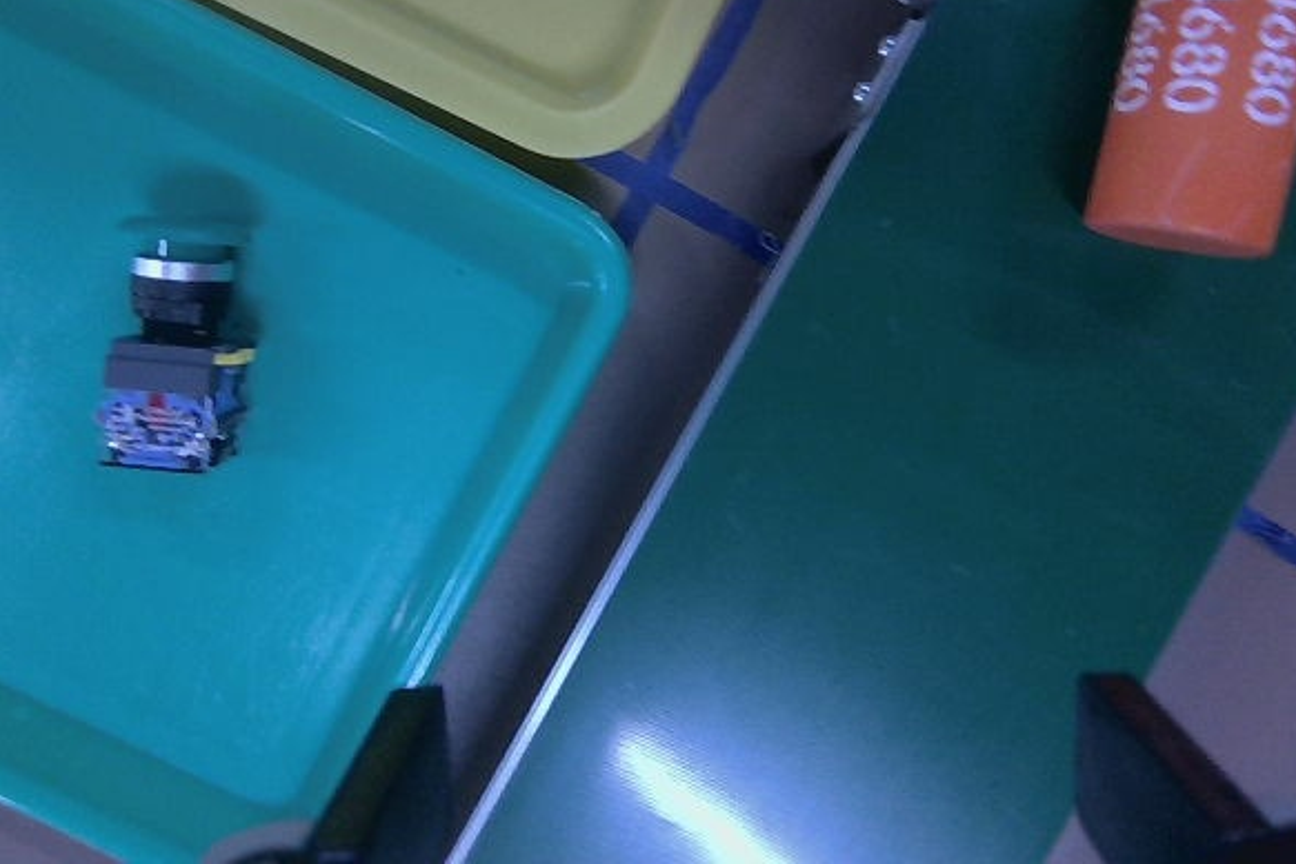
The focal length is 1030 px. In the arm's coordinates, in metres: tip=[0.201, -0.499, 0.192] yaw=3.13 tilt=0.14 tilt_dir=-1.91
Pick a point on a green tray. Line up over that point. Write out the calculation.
Green tray: at (187, 643)
Spot straight below the gripper: (703, 548)
Error right in the picture ≈ -0.171 m
Error up in the picture ≈ -0.039 m
Picture right, in the arm's axes = (cos(yaw), sin(yaw)) = (cos(3.13), sin(3.13)) = (-1.000, 0.012)
Picture up, in the arm's axes = (-sin(yaw), cos(yaw)) = (-0.012, -1.000)
Move = error right × picture right + error up × picture up = -0.171 × (-1.000, 0.012) + (-0.039) × (-0.012, -1.000) = (0.171, 0.037) m
New position = tip + move = (0.201, -0.499) + (0.171, 0.037) = (0.372, -0.462) m
Distance to move = √(0.171² + 0.037²) = 0.175 m
Lined up before the move (within 0.02 m)? 0.175 ≥ 0.02, so no
